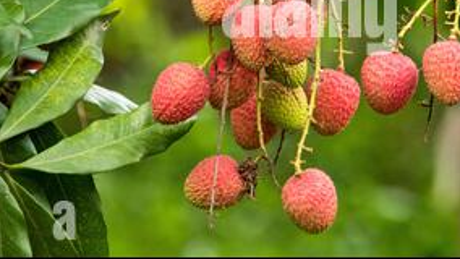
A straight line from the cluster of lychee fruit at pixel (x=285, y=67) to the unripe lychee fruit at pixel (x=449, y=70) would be 3.3 inches long.
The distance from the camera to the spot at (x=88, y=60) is 36.7 inches.
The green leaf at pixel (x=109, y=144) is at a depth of 36.5 inches.
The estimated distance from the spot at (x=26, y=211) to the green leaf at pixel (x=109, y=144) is 2.5 inches.
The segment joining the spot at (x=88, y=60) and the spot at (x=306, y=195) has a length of 5.7 inches.
